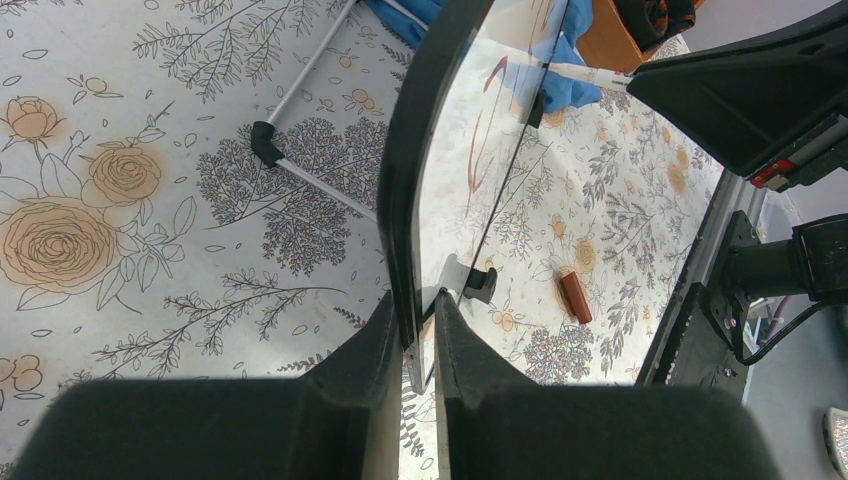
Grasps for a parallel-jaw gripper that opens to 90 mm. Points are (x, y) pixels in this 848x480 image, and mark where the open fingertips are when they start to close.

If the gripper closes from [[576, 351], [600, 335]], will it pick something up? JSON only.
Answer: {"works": false, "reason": "misses"}

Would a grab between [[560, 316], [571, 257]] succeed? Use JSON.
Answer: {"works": false, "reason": "slips"}

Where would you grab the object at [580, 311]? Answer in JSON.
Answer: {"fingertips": [[554, 258], [588, 340]]}

